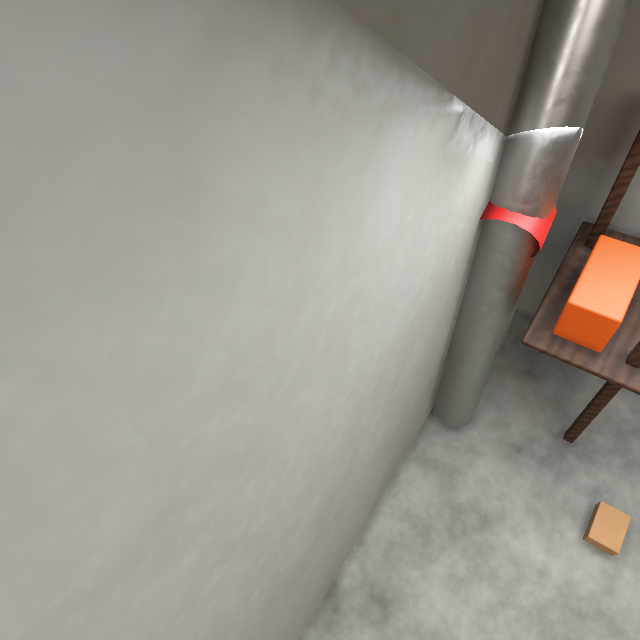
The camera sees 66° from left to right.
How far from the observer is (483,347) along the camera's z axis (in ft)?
6.826

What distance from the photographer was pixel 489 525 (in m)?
2.294

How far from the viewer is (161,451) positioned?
0.633 m

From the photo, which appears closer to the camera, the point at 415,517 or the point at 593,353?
the point at 593,353

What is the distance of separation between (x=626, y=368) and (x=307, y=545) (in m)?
1.292

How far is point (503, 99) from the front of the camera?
130.2 cm

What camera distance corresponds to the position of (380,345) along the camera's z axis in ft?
4.227

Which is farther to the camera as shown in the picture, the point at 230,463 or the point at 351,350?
the point at 351,350

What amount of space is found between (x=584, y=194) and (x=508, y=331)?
96.4 cm

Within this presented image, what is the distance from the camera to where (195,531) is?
81.6 centimetres

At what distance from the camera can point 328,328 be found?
36.90 inches

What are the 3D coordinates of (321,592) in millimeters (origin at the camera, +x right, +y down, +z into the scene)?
(6, 1173, 2112)

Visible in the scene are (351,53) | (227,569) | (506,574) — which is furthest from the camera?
(506,574)

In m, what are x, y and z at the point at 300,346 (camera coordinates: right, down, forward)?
(-0.034, 0.047, 0.863)

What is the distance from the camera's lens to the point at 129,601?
0.726m

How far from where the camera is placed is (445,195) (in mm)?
1220

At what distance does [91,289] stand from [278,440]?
0.600 meters

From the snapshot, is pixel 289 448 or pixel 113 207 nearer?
pixel 113 207

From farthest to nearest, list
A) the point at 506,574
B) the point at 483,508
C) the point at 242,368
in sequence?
the point at 483,508 > the point at 506,574 > the point at 242,368

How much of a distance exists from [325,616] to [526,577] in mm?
904

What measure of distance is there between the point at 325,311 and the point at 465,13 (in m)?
0.581

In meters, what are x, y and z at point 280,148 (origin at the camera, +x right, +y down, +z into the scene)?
(-0.047, -0.203, 0.580)

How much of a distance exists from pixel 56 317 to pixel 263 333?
34.5cm
